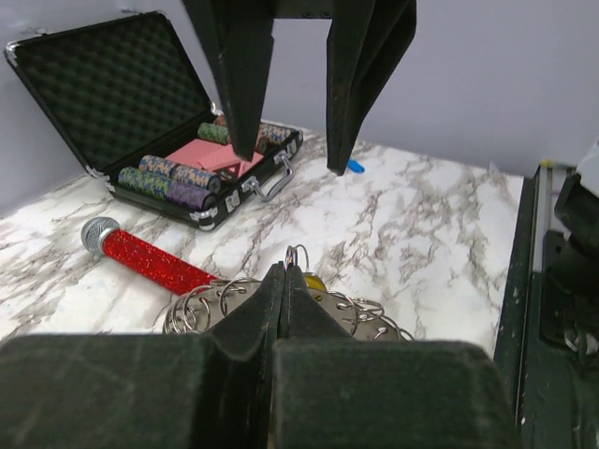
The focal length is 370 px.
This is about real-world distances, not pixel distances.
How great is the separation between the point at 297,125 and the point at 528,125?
459 mm

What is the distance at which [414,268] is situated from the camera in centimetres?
46.9

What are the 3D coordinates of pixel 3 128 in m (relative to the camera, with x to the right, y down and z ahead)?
(-0.452, -0.152, 0.549)

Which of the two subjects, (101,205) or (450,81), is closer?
(101,205)

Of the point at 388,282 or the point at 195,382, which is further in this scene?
the point at 388,282

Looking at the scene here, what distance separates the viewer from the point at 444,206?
57.0 centimetres

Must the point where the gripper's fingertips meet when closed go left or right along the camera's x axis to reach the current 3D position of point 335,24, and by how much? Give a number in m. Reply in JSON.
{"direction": "right", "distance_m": 0.018}

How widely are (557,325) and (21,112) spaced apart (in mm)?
787

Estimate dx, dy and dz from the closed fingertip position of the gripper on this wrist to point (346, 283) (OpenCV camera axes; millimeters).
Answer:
(61, 49, 302)

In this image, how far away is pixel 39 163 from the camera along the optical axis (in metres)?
0.609

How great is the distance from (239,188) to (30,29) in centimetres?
39.0

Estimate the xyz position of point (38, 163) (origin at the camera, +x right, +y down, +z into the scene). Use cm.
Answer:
(-44.1, -11.0, 60.8)

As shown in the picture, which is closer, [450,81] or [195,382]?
[195,382]

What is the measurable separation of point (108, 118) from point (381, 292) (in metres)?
0.519

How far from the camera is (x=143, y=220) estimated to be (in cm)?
55.6

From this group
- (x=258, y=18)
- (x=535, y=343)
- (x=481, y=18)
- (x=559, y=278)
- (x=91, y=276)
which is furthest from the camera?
(x=481, y=18)

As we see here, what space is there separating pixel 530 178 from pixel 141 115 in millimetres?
722

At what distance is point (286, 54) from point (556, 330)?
2.194 feet

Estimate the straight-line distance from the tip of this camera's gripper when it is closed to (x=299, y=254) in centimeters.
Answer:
34.5

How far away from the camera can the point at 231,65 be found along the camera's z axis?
0.158 metres

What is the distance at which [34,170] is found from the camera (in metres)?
0.606

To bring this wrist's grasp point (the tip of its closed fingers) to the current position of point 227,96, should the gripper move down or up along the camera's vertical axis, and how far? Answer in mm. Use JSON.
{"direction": "up", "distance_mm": 78}

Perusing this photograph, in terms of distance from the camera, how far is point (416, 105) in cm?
69.4

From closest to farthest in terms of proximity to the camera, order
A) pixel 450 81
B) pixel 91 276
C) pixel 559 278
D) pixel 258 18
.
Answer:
pixel 258 18 → pixel 559 278 → pixel 91 276 → pixel 450 81

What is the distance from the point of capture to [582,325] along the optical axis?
0.388 metres

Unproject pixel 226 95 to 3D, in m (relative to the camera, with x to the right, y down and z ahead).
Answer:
(-0.034, -0.059, 0.163)

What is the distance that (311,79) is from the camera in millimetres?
760
